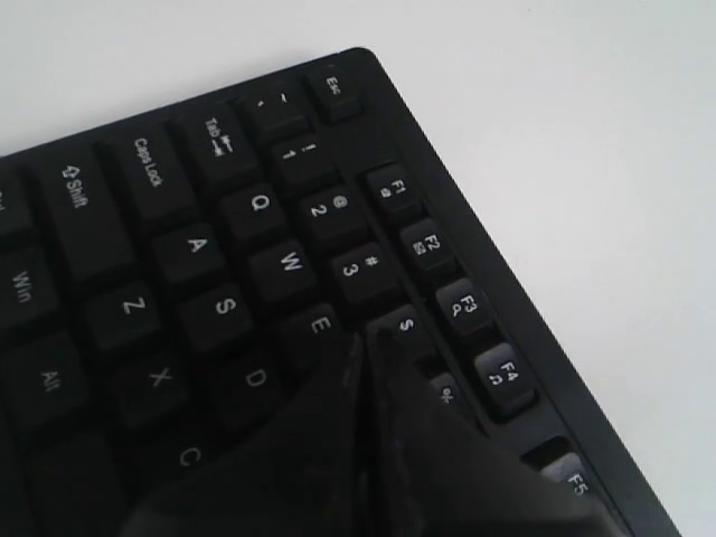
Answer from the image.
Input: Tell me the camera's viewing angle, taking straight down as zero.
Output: 22°
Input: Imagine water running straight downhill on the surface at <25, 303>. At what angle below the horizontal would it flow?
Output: 6°
